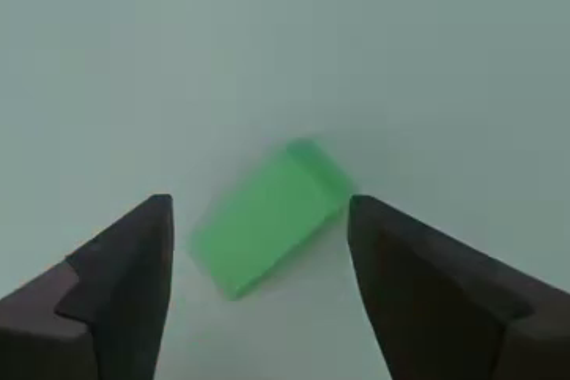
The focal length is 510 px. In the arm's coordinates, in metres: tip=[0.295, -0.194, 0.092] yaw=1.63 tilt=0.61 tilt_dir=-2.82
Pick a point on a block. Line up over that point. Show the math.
Block: pixel (270, 215)
Going straight down, the gripper lands at: (282, 239)
Error right in the image ≈ -0.004 m
Error up in the image ≈ 0.008 m
Image right, in the arm's axes = (cos(yaw), sin(yaw)) = (cos(1.63), sin(1.63)) = (-0.059, 0.998)
Image up, in the arm's axes = (-sin(yaw), cos(yaw)) = (-0.998, -0.059)
Move = error right · image right + error up · image up = -0.004 · (-0.059, 0.998) + 0.008 · (-0.998, -0.059) = (-0.008, -0.004) m
Target = tip + move = (0.295, -0.194) + (-0.008, -0.004) = (0.287, -0.198) m
Distance to move = √((-0.008)² + (-0.004)²) = 0.009 m
Lined up before the move (within 0.02 m)? 0.009 < 0.02, so yes
